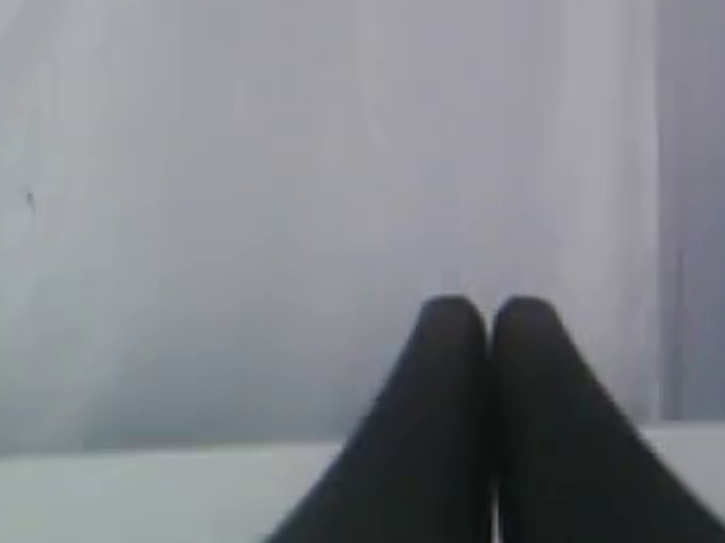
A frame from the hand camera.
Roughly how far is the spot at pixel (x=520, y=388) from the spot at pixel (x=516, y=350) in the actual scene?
0.7 cm

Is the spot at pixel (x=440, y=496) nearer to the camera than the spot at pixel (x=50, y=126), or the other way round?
The spot at pixel (x=440, y=496)

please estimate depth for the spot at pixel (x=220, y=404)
84.1 cm

